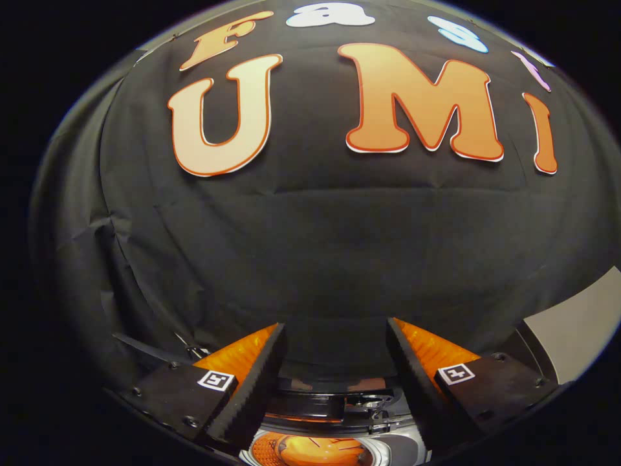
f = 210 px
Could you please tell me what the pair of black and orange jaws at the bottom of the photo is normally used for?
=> They are normally used for gripping and holding objects.
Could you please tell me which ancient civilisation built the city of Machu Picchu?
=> Machu Picchu was built by the Inca civilisation.
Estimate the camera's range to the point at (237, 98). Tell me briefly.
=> Depth: 335 millimetres.
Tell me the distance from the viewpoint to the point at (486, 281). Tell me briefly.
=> That's 388 millimetres.
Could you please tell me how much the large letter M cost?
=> I can't tell from the photo.
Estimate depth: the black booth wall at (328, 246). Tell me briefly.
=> It's 420 millimetres away.
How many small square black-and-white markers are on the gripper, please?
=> Two markers.
